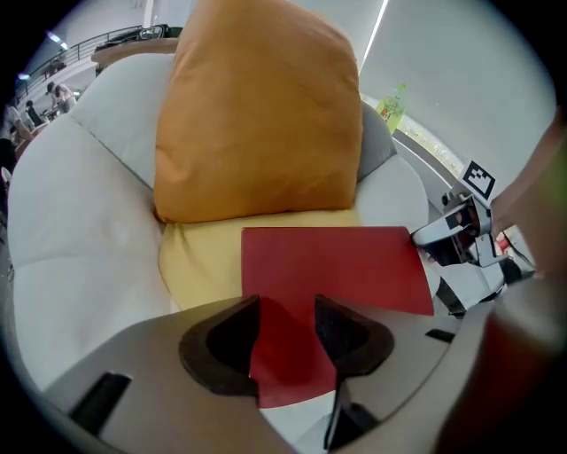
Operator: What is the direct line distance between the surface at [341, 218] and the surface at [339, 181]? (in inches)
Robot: Best guess: 3.0 inches.
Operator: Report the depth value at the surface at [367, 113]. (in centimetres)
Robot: 26.1 centimetres from the camera.
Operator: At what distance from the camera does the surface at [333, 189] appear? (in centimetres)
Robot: The camera is 23.6 centimetres from the surface at [333, 189].
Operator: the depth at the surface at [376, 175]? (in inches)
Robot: Somewhere near 12.1 inches.
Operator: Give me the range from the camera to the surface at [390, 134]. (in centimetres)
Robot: Its depth is about 29.1 centimetres.
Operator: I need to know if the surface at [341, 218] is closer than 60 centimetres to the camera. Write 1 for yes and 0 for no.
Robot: 1
